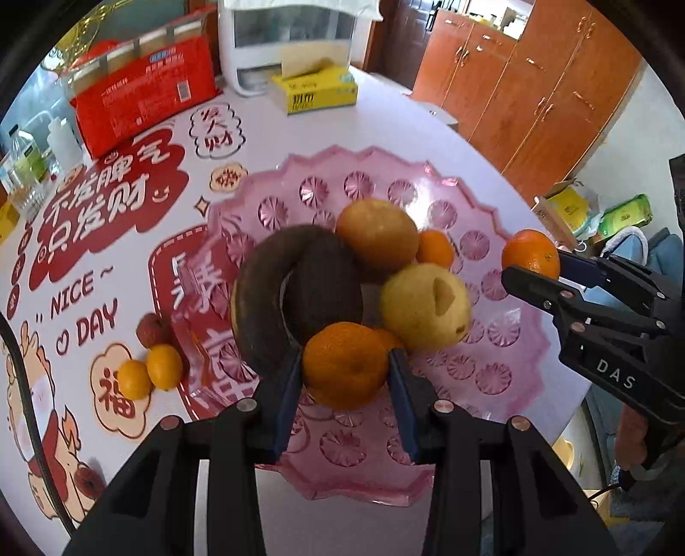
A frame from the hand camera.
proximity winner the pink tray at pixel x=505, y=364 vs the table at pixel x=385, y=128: pink tray
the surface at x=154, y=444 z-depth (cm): 5
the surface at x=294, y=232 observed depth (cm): 19
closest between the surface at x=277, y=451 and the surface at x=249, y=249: surface at x=277, y=451
